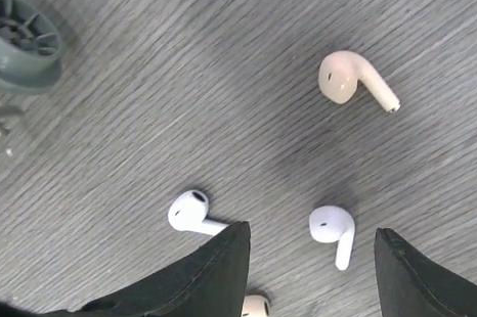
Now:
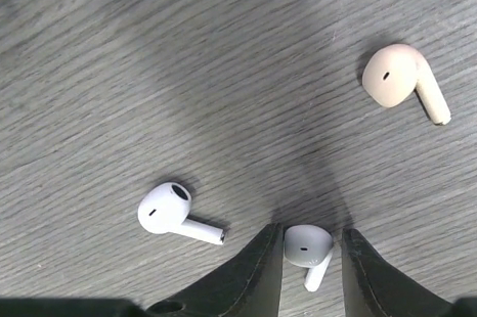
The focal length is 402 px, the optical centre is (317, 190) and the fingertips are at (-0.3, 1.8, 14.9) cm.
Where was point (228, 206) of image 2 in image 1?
[239, 206]
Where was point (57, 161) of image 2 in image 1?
[114, 183]
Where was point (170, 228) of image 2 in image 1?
[193, 226]
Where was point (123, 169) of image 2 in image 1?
[159, 183]
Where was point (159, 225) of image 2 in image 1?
[182, 223]
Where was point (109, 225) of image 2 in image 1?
[153, 232]
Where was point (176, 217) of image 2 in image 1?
[197, 217]
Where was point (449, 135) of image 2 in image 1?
[407, 121]
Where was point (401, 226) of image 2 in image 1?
[385, 210]
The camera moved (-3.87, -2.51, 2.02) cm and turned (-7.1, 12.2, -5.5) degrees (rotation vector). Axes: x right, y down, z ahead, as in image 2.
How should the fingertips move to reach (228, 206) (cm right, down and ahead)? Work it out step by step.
Same point in image 1: (239, 206)
Lens distortion: small
Without the rotation = (239, 206) rotated by (7.1, -12.2, 5.5) degrees = (146, 143)
Disparity in x = 146 - 228 = -82 px
Pixels from centre = 146 - 317 = -171 px
Depth = (focal length * move right - pixels from centre * move ahead) / disparity = (402 * (-3.87) - (-171) * 2.02) / (-82) = (-1555.74 - (-345.42)) / (-82) = -1210.32 / (-82) = 14.8 cm
Right of the camera = (x - centre x) * depth / focal length = (228 - 317) * 14.8 / 402 = -3.3 cm
Down from the camera = (y - centre y) * depth / focal length = (206 - 190) * 14.8 / 402 = 0.6 cm
Offset = (right, down, depth) - fingertips = (-3.3, 0.6, 14.8) - (-0.3, 1.8, 14.9) = (-3.0, -1.2, -0.1) cm
Is that point where the fingertips would close? maybe
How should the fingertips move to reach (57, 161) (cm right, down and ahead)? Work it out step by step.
Same point in image 1: (114, 183)
Lens distortion: small
Without the rotation = (114, 183) rotated by (7.1, -12.2, 5.5) degrees = (-8, 101)
Disparity in x = -8 - 57 = -65 px
Pixels from centre = -8 - 317 = -325 px
Depth = (focal length * move right - pixels from centre * move ahead) / disparity = (402 * (-3.87) - (-325) * 2.02) / (-65) = (-1555.74 - (-656.5)) / (-65) = -899.24 / (-65) = 13.8 cm
Right of the camera = (x - centre x) * depth / focal length = (57 - 317) * 13.8 / 402 = -8.9 cm
Down from the camera = (y - centre y) * depth / focal length = (161 - 190) * 13.8 / 402 = -1.0 cm
Offset = (right, down, depth) - fingertips = (-8.9, -1.0, 13.8) - (-0.3, 1.8, 14.9) = (-8.6, -2.8, -1.1) cm
Is that point where the fingertips would close? no
